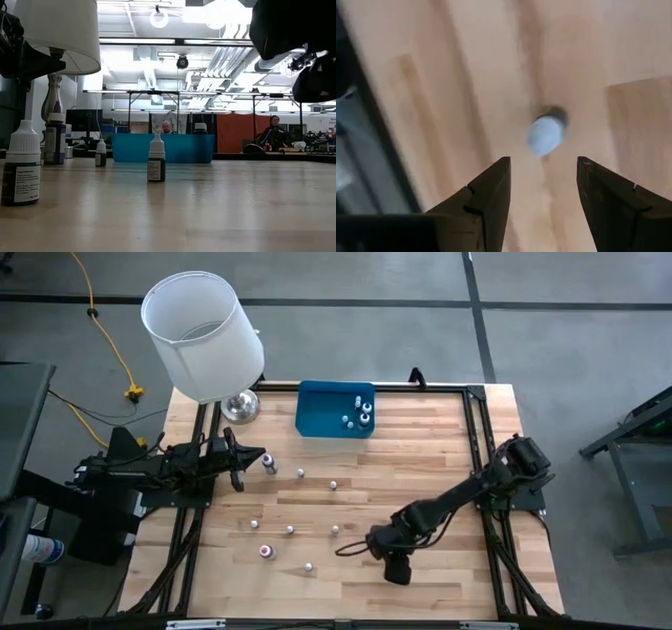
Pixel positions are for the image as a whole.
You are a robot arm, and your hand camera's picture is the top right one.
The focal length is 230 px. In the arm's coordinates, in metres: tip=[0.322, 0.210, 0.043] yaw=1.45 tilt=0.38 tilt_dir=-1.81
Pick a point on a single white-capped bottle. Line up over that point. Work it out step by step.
Single white-capped bottle: at (546, 132)
Spot straight below the gripper: (552, 152)
Error right in the image: about -0.004 m
Error up in the image: about 0.013 m
Image right, in the arm's axes = (cos(yaw), sin(yaw)) = (cos(1.45), sin(1.45)) = (0.121, 0.993)
Image up, in the arm's axes = (-sin(yaw), cos(yaw)) = (-0.993, 0.121)
Move = error right * image right + error up * image up = -0.004 * (0.121, 0.993) + 0.013 * (-0.993, 0.121) = (-0.013, -0.002) m
Target = tip + move = (0.322, 0.210) + (-0.013, -0.002) = (0.309, 0.208) m
Distance to move = sqrt((-0.013)^2 + (-0.002)^2) = 0.013 m
Lined up before the move (within 0.02 m)? 0.013 < 0.02, so yes
